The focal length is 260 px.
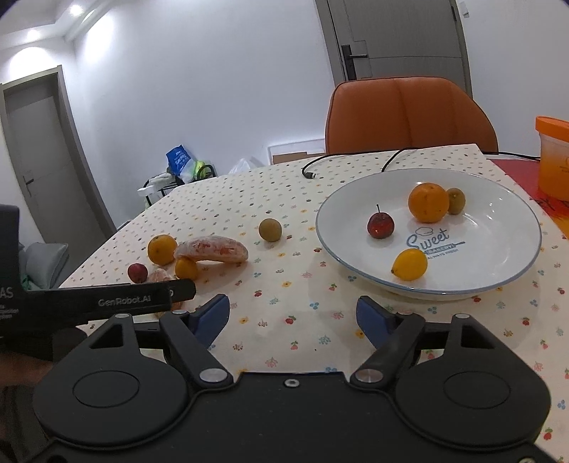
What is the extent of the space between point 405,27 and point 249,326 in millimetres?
1747

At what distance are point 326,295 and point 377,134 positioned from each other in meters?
0.521

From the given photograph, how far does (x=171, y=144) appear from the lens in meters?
1.918

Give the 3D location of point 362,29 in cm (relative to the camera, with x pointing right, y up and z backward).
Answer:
(41.7, 122.8, -119.1)

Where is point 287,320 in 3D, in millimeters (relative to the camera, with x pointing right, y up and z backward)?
(-3, -62, -191)

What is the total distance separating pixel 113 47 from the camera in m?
1.488

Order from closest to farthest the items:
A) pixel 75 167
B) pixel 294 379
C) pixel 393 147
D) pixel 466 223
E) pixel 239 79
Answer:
pixel 294 379, pixel 466 223, pixel 393 147, pixel 239 79, pixel 75 167

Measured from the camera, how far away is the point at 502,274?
0.145 metres

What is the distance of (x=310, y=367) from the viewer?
152 mm

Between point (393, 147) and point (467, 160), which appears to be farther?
point (393, 147)

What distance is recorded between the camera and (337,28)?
1223 millimetres

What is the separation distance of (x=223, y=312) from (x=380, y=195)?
22.2 cm

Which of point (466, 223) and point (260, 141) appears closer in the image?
point (466, 223)

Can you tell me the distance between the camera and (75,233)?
2.023 metres

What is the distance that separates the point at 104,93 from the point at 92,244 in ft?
5.051

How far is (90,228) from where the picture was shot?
2215 millimetres

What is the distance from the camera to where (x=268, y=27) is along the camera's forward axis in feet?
4.286

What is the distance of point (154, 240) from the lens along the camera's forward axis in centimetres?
29.1

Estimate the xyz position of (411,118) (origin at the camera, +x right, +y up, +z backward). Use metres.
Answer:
(0.314, 0.310, -0.605)

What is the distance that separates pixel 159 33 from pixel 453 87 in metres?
2.044

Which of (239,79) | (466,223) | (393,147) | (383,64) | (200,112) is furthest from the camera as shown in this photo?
(200,112)

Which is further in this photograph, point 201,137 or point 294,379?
point 201,137

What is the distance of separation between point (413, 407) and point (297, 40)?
5.874 feet
